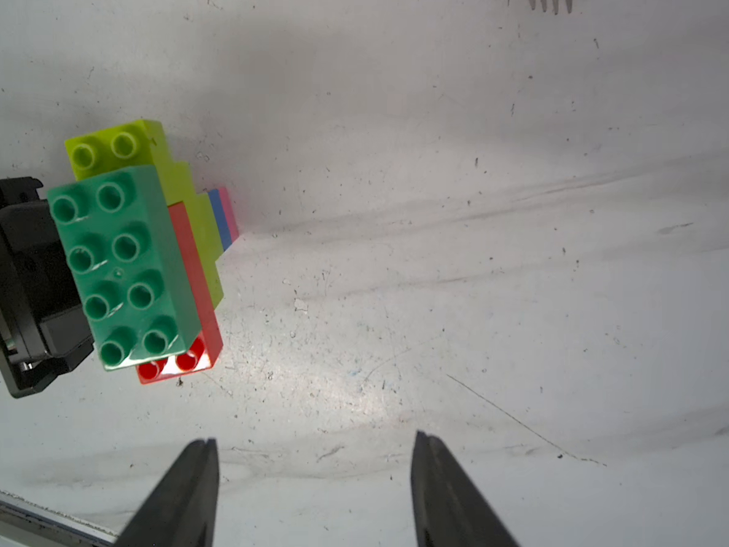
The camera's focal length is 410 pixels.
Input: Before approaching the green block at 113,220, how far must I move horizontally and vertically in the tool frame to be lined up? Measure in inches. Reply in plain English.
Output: Aligning the claw with the green block at 113,220 in the gripper's own frame takes 2.8 in to the left and 1.0 in up.
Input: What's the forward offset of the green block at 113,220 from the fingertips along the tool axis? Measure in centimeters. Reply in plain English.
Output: Moving straight along its axis, the tool tip reaches the level of the green block at 113,220 after 6.6 cm.
